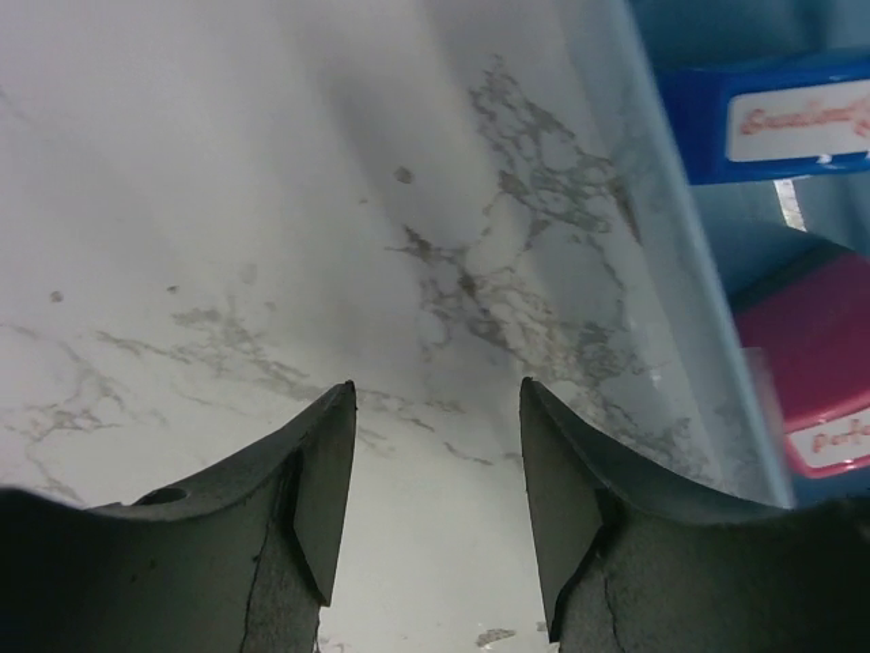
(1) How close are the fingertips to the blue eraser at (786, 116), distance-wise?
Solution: Approximately 101 millimeters.
